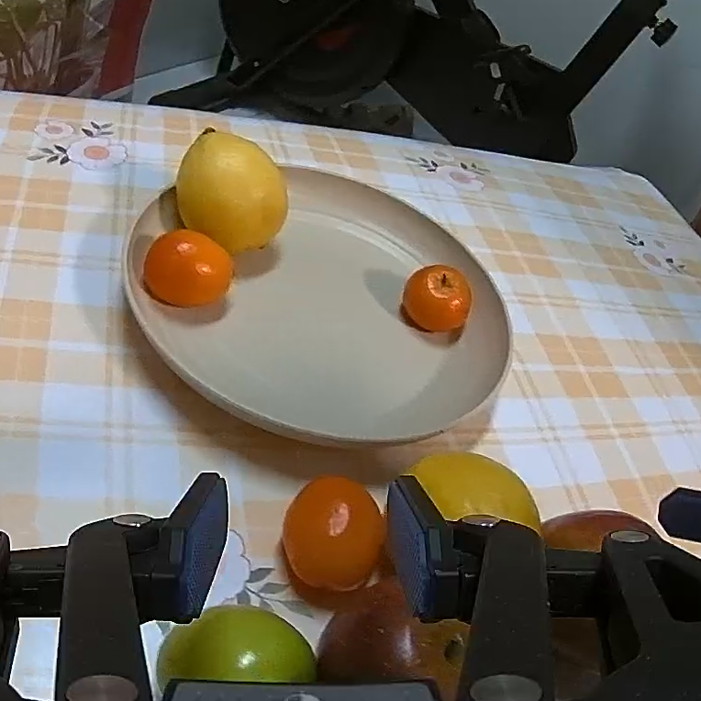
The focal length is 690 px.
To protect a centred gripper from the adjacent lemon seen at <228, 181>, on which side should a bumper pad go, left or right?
Left.

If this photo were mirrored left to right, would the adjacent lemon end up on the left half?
No.

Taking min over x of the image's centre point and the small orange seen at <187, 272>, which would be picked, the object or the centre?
The object.

